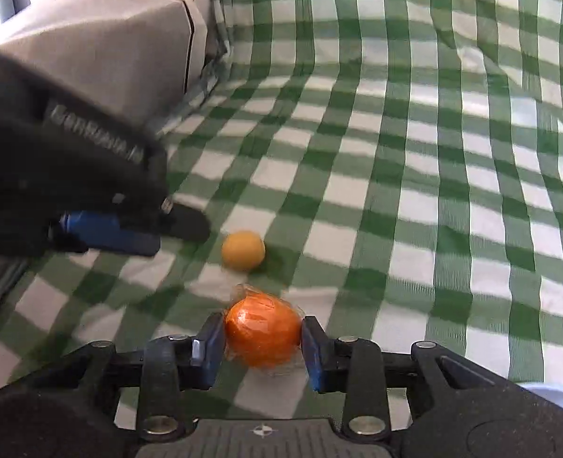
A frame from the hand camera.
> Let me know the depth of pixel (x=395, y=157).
30.7 cm.
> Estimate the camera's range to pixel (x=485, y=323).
19.7 cm.
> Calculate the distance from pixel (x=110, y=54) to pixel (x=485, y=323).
35.6 cm.
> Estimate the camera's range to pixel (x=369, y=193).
27.9 cm.
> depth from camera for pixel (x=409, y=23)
34.3 cm.
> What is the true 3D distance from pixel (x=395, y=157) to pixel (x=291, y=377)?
21.7 cm.
